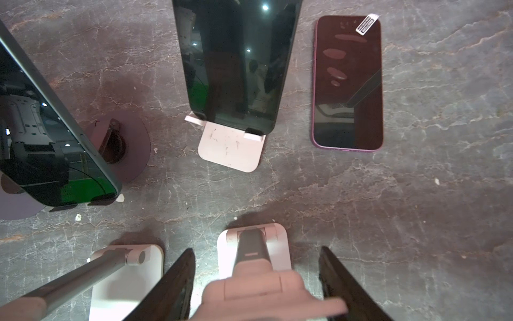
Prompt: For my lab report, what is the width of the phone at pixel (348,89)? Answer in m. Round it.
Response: 0.07 m

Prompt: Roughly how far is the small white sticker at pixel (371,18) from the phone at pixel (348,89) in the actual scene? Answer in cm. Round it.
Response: 9 cm

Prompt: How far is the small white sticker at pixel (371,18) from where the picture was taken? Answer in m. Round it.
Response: 0.21 m

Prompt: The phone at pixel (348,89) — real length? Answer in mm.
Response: 149 mm

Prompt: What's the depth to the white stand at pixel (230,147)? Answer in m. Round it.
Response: 0.19 m

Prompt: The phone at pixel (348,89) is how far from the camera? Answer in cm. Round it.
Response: 19 cm

